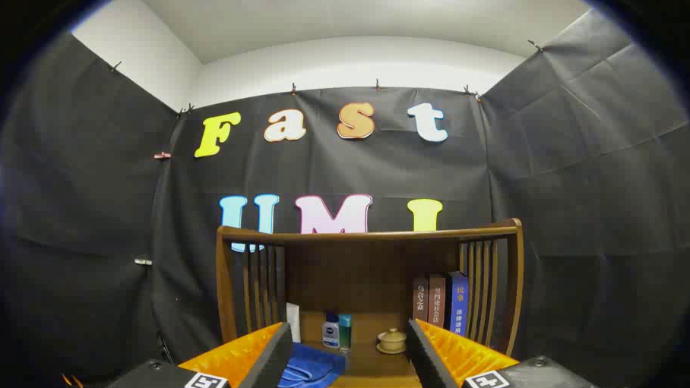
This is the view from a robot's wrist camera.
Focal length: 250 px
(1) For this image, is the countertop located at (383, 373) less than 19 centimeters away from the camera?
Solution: no
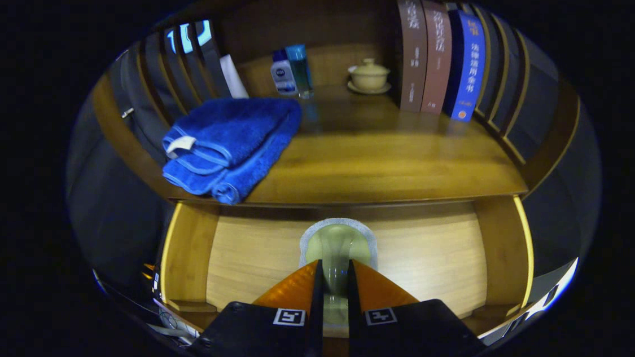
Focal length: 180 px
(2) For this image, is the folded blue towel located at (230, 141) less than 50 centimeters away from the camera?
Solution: yes
